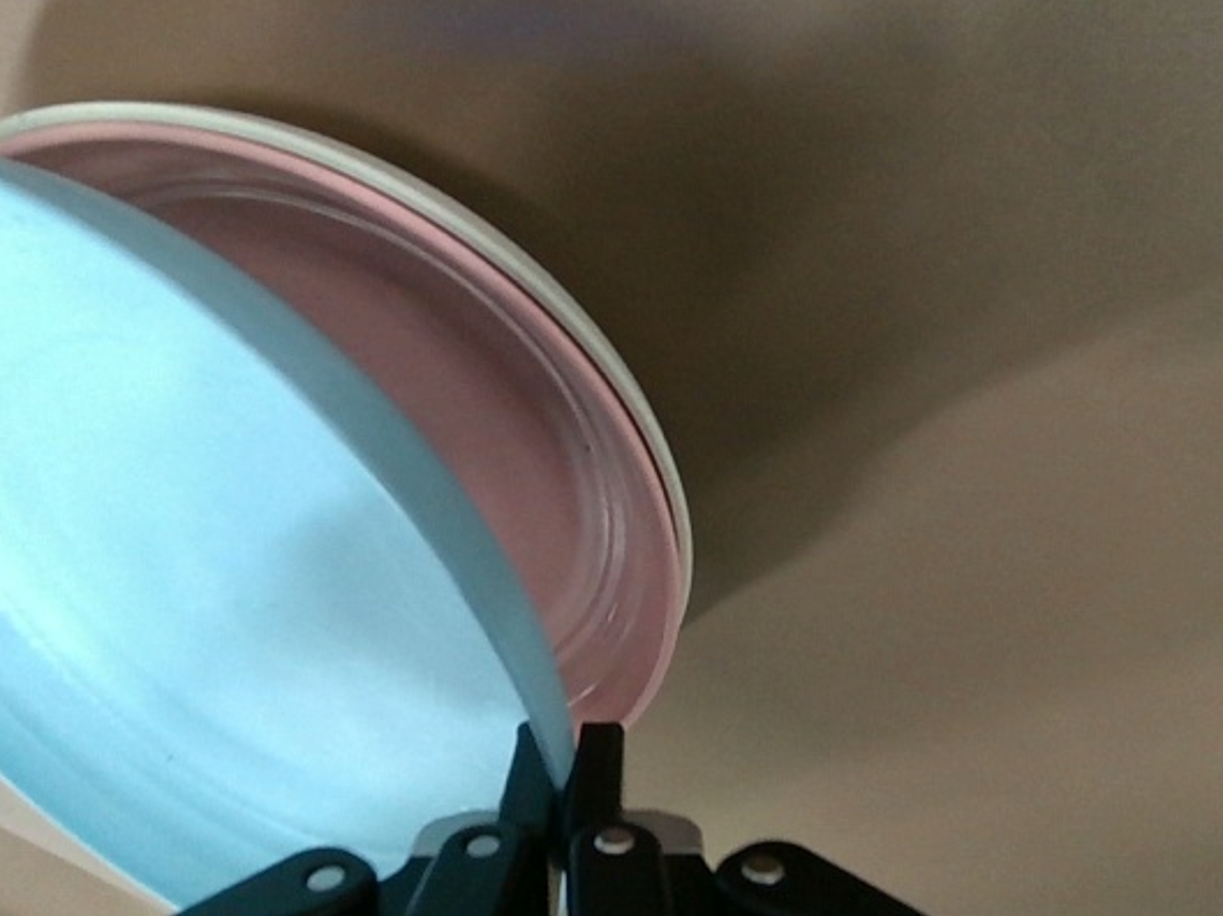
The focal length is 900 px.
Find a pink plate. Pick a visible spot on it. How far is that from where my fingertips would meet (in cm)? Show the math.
Where the fingertips would meet: at (573, 766), depth ~ 16.4 cm
Pink plate: at (514, 461), depth ~ 20.1 cm
Forward = object depth - fingertip depth = 20.1 - 16.4 = 3.7 cm
Right of the fingertips ~ -1.6 cm
Down from the fingertips ~ -5.5 cm
Straight-line distance = sqrt(forward**2 + right**2 + down**2) = sqrt(3.7**2 + (-1.6)**2 + (-5.5)**2) = 6.8 cm
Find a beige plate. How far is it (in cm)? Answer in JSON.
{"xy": [366, 165], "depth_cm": 16.2}
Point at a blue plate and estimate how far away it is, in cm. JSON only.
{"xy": [144, 623], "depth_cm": 19.2}
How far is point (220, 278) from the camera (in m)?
0.118
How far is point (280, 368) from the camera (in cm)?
11.6
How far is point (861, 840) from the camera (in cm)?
31.0
